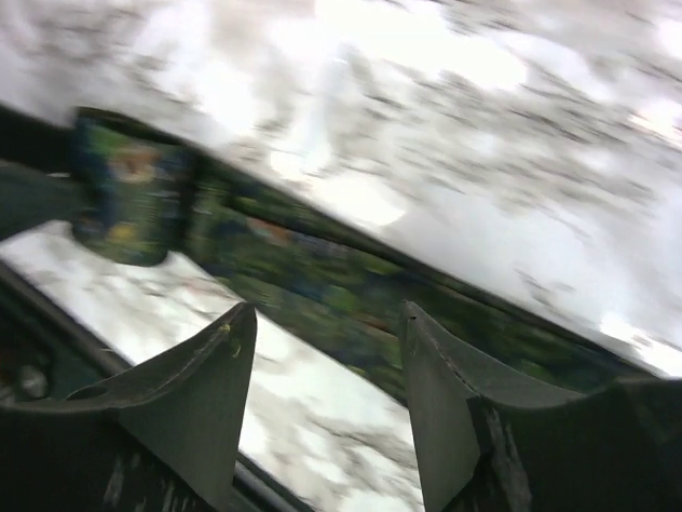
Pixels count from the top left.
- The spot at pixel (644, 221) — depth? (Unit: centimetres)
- The z-distance from the camera to the spot at pixel (644, 221) is 14.9 centimetres.
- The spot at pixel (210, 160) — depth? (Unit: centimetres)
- The z-distance from the camera to the spot at pixel (210, 160) is 22.4 centimetres.
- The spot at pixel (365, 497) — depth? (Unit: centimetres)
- The z-distance from the camera to the spot at pixel (365, 497) is 24.1 centimetres.
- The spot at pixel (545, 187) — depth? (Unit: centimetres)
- The z-distance from the camera to the spot at pixel (545, 187) is 16.0 centimetres.
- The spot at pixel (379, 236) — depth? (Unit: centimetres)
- The z-distance from the camera to the spot at pixel (379, 236) is 19.6 centimetres.
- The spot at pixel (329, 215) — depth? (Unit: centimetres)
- The z-distance from the camera to the spot at pixel (329, 215) is 20.5 centimetres.
